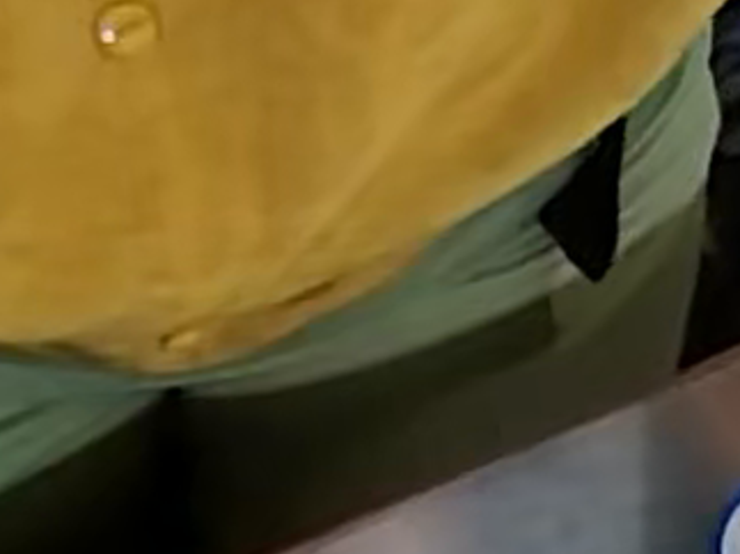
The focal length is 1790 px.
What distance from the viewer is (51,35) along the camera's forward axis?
0.373 meters

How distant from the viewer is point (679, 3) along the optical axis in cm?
34.7

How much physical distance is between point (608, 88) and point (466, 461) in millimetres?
260

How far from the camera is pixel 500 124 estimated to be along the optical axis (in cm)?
39.6

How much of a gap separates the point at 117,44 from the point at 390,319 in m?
0.256

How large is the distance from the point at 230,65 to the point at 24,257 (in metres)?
0.065

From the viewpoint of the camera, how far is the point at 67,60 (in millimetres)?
379

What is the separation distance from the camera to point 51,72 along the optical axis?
37.8 cm

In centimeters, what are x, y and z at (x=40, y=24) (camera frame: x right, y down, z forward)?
(-6.7, -5.1, 36.9)

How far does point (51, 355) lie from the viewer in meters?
0.552

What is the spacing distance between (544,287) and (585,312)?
0.021 metres

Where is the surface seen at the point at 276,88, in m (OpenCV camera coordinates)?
(-0.019, -0.039, 0.373)

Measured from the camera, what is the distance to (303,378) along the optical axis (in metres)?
0.630

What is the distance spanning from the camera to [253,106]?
14.92 inches

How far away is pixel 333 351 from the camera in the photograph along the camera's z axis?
0.625m

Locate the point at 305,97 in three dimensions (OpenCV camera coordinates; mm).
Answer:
(-13, -37, 372)

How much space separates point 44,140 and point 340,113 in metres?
0.066
